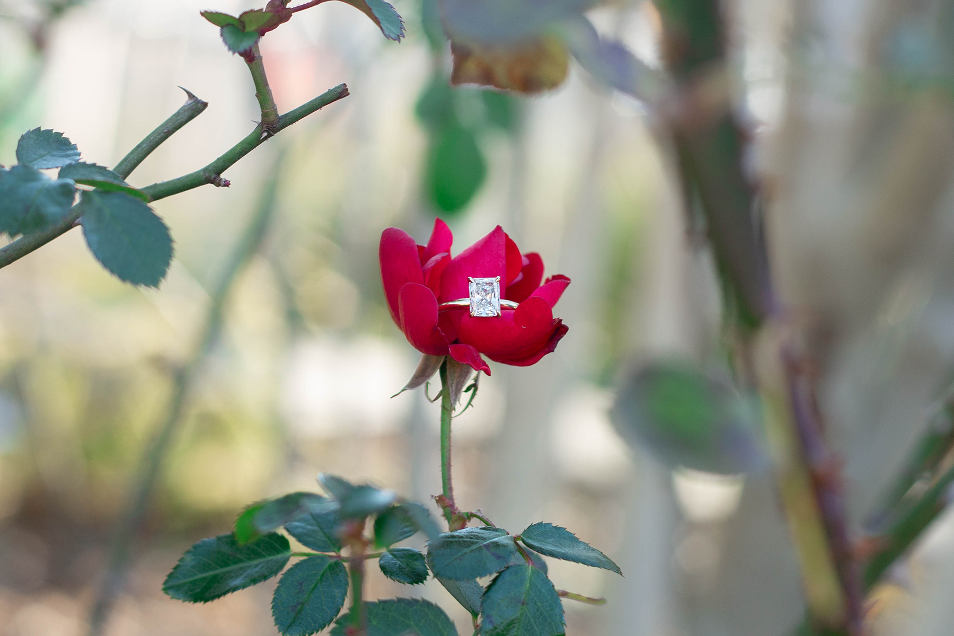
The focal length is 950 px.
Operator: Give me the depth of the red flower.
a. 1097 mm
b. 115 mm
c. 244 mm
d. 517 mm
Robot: c
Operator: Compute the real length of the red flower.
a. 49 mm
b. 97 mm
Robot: a
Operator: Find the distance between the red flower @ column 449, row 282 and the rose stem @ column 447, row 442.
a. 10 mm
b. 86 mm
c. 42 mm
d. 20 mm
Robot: c
